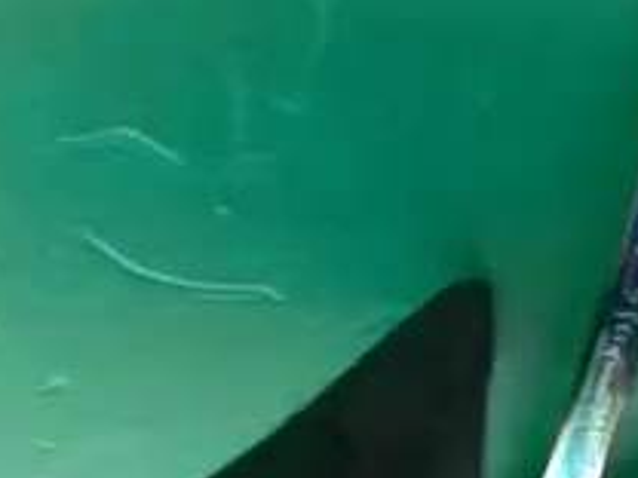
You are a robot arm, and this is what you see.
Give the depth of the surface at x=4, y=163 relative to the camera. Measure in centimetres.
9.1 centimetres
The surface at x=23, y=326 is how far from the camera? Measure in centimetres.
9.7 centimetres
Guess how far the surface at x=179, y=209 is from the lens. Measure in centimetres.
9.1 centimetres
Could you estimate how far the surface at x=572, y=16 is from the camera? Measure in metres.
0.080 metres
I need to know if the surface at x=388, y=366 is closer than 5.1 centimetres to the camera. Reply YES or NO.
NO
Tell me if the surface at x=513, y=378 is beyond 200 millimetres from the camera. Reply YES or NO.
NO
